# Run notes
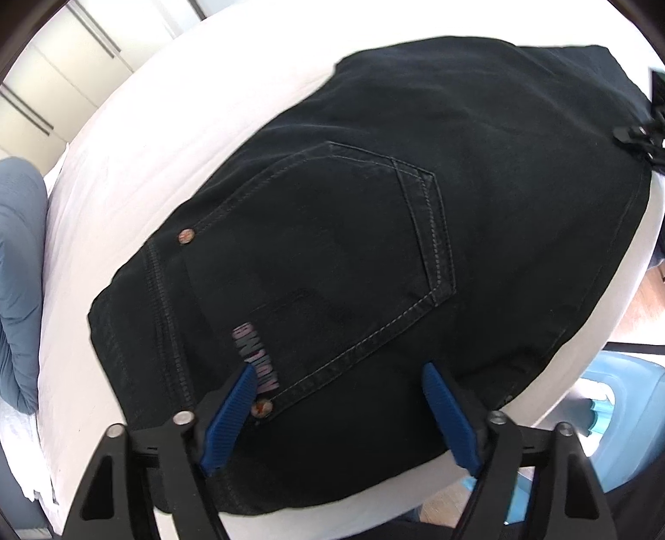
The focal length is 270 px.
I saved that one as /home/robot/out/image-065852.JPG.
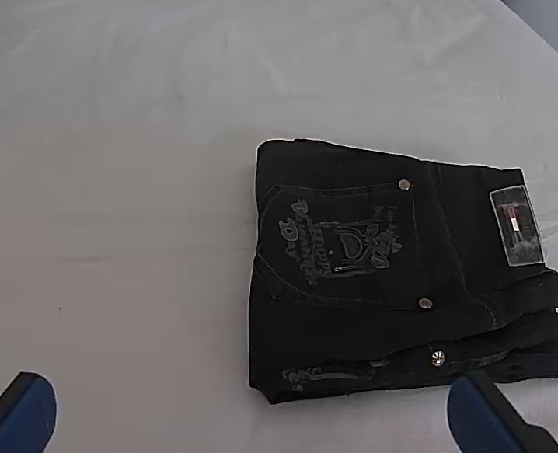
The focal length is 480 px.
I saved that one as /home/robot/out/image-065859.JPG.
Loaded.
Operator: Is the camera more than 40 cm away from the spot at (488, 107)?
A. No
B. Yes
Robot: B
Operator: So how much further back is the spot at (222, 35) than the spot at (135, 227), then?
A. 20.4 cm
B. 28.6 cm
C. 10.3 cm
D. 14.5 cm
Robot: B
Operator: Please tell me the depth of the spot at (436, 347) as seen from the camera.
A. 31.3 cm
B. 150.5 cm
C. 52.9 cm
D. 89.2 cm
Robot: A
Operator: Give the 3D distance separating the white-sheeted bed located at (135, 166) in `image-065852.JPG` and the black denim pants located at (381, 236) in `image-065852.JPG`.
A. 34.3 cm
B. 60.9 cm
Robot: A
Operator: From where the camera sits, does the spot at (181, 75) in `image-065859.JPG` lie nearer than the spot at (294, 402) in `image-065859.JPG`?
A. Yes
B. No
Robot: B
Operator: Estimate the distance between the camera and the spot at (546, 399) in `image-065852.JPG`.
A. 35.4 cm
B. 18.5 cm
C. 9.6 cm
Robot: C
